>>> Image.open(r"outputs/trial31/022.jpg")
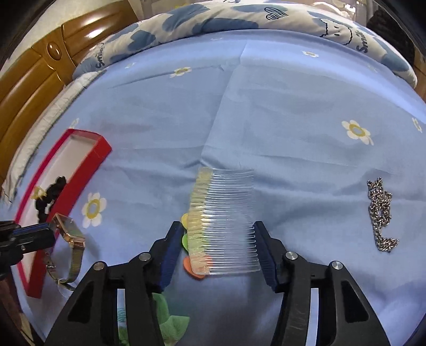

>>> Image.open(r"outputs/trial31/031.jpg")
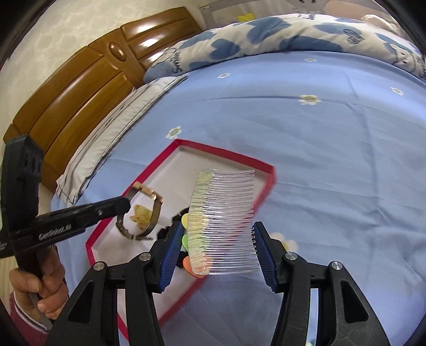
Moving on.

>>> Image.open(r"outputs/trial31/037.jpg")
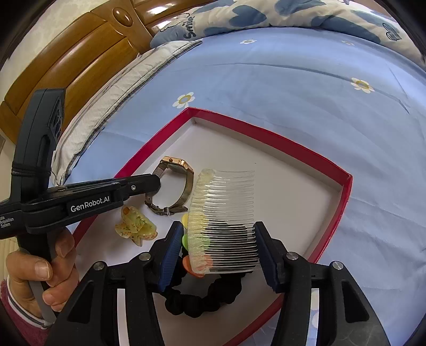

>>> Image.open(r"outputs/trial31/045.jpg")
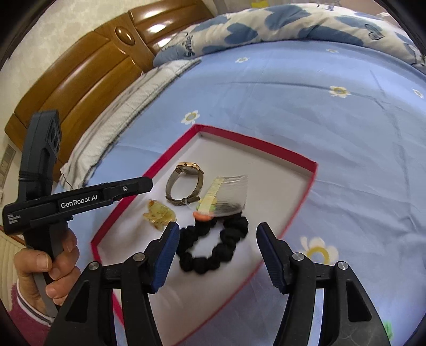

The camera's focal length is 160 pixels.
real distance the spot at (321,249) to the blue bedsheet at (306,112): 20.9cm
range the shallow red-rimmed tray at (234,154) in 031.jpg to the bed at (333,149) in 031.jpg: 15.0cm
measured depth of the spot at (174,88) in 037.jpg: 31.0cm
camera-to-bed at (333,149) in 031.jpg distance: 19.2cm
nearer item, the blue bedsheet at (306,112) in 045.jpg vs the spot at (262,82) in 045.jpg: The blue bedsheet at (306,112) in 045.jpg
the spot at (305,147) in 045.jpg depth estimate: 19.3cm
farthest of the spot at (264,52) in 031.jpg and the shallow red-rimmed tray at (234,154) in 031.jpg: The spot at (264,52) in 031.jpg
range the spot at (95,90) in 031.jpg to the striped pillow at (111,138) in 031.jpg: 51.5cm
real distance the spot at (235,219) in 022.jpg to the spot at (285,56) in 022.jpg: 38.1cm
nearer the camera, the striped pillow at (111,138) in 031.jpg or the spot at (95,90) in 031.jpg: The striped pillow at (111,138) in 031.jpg
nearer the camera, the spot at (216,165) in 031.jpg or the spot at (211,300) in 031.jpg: The spot at (211,300) in 031.jpg
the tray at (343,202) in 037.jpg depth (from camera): 8.9cm
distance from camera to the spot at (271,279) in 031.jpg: 7.0cm
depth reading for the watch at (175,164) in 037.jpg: 16.6cm
